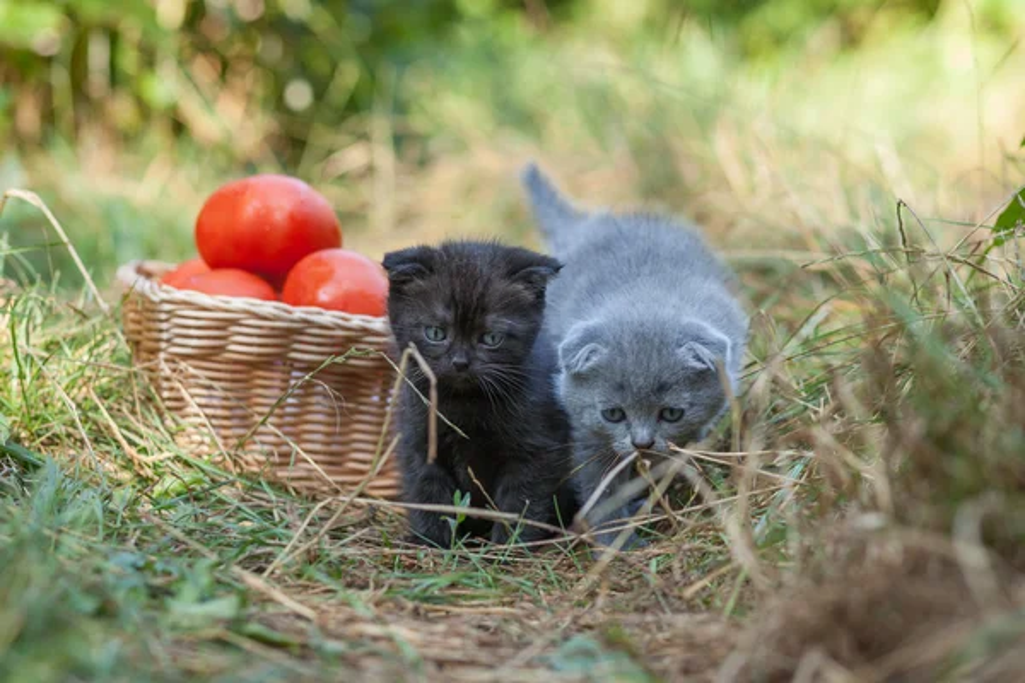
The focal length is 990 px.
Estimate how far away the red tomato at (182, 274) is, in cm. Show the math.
Edges: (162, 283), (204, 261)
Physical span ≈ 16.1 cm
Span in pixels = √((204 − 162)² + (283 − 261)²) = 47 px
Distance from the camera = focal length × physical span / span in pixels = 990 × 16.1 / 47 = 339.1 cm
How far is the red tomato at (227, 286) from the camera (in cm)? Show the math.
Edges: (176, 286), (277, 296)
Physical span ≈ 32.5 cm
Span in pixels = √((277 − 176)² + (296 − 286)²) = 101 px
Distance from the camera = focal length × physical span / span in pixels = 990 × 32.5 / 101 = 318.6 cm
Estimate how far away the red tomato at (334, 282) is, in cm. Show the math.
Edges: (287, 274), (387, 288)
Physical span ≈ 32.4 cm
Span in pixels = √((387 − 287)² + (288 − 274)²) = 101 px
Distance from the camera = focal length × physical span / span in pixels = 990 × 32.4 / 101 = 317.6 cm
